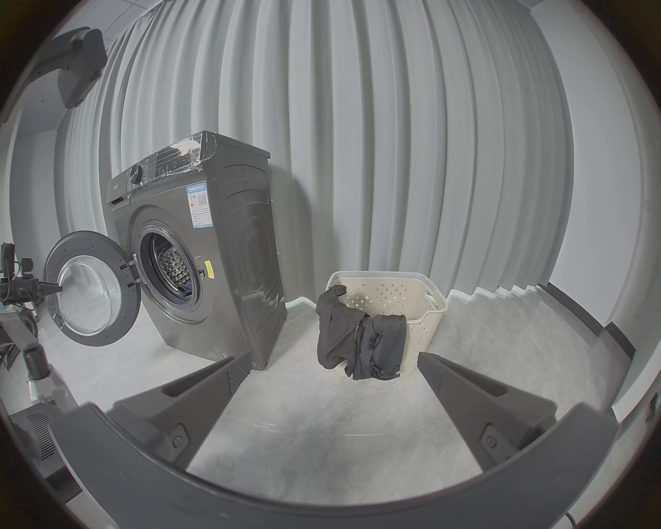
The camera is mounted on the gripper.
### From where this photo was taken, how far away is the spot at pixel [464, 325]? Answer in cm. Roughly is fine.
85 cm

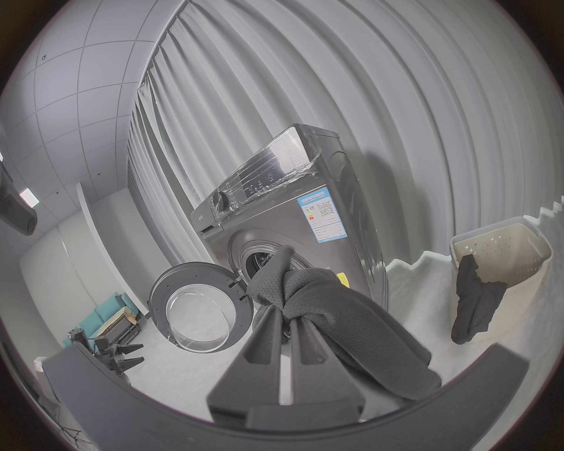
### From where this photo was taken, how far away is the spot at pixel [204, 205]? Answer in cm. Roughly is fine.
51 cm

